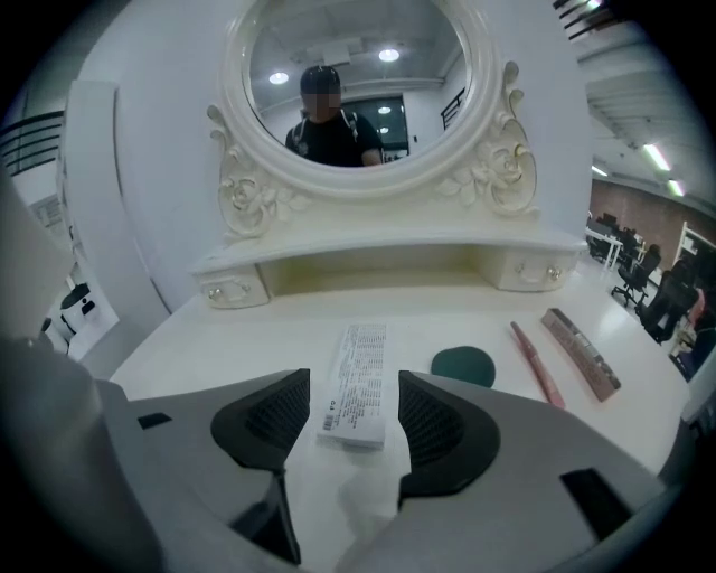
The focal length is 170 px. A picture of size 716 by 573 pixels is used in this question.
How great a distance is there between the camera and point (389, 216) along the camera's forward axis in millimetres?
292

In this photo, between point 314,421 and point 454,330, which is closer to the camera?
point 314,421

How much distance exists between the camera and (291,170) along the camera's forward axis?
0.838 feet

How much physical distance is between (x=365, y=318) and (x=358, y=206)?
0.659ft

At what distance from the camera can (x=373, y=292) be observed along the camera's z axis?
27.1 cm

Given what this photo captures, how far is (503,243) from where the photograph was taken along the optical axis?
173 millimetres

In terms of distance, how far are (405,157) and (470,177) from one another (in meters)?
0.12

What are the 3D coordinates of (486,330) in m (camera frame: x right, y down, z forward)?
(0.152, 0.050, 0.166)

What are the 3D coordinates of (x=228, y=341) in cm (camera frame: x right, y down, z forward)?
(-18.5, 7.8, 20.6)

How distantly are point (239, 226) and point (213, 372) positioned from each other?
30.5 centimetres

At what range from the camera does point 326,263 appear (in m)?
0.34

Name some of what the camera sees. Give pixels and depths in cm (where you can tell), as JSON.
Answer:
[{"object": "slim white box", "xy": [359, 385], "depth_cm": 13.8}, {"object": "long brown bar", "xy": [581, 351]}, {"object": "oval mirror", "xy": [248, 185]}, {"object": "round dark green disc", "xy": [463, 366], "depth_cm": 12.6}, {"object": "thin pink pencil", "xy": [535, 362]}]

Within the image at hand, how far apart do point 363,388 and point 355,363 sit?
0.03 metres

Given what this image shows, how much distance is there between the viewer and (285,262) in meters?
0.32

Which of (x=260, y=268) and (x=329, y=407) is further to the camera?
(x=260, y=268)

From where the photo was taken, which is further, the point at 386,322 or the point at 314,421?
the point at 386,322

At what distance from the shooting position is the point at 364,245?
21.3 centimetres

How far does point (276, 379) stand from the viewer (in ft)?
0.24
